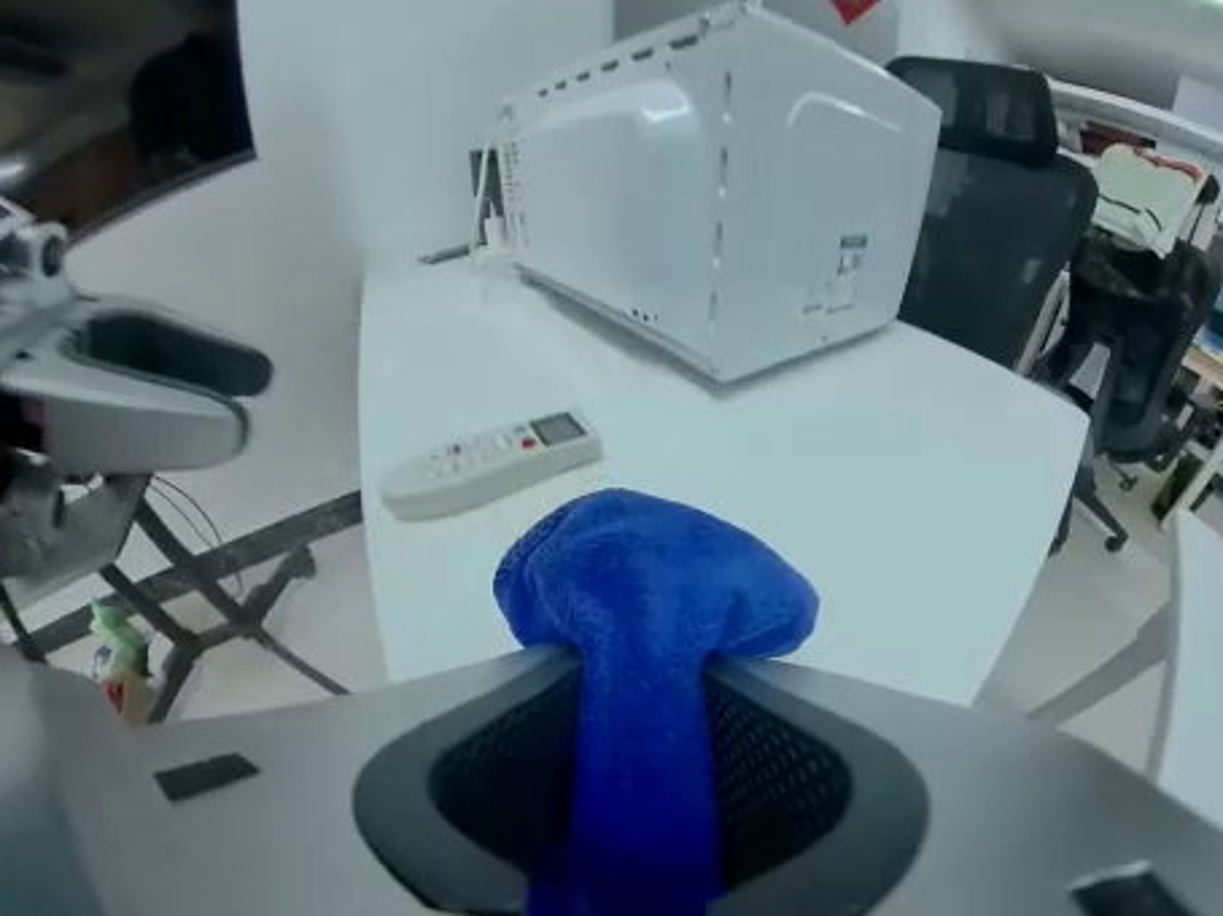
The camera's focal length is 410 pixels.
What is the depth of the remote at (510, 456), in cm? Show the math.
Real size ~ 12.7 cm
Edge pixels: (384, 506), (587, 426)
Apparent size = sqrt((587 - 384)**2 + (506 - 426)**2) = 218 px
Depth = focal length * real size / apparent size = 410 * 12.7 / 218 = 23.9 cm
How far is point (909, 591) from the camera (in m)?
0.176
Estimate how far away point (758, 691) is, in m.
0.076
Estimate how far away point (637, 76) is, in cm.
23.2
